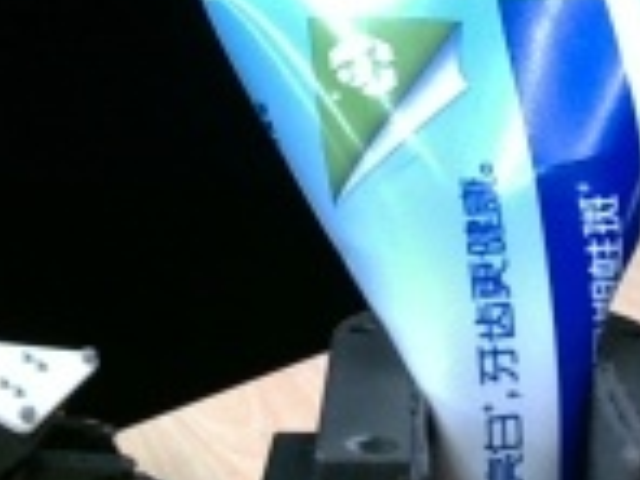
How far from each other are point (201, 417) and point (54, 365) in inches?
7.48

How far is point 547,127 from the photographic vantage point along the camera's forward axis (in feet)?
0.274

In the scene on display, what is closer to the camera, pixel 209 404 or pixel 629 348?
pixel 629 348

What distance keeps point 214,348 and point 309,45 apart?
3.791ft

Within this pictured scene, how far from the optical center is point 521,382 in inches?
3.30

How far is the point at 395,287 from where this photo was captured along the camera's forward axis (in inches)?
3.37

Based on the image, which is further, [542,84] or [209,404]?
[209,404]

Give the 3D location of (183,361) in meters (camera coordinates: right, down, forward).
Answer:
(-0.172, 0.156, 1.216)

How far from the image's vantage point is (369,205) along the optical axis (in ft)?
0.280

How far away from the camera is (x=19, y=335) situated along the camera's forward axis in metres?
1.141

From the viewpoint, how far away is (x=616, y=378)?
8.5 centimetres

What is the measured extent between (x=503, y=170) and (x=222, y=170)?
3.576ft

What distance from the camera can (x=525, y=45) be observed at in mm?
85

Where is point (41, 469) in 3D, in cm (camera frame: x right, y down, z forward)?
(-13.0, 10.8, 44.7)

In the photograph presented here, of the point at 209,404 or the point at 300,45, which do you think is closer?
the point at 300,45

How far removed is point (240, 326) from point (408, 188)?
1.152 metres

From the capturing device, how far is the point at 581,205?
0.083 metres

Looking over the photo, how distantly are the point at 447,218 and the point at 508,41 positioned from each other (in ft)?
0.056

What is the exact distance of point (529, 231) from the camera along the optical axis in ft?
0.272

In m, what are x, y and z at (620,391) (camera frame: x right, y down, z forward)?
(0.027, 0.014, 0.083)
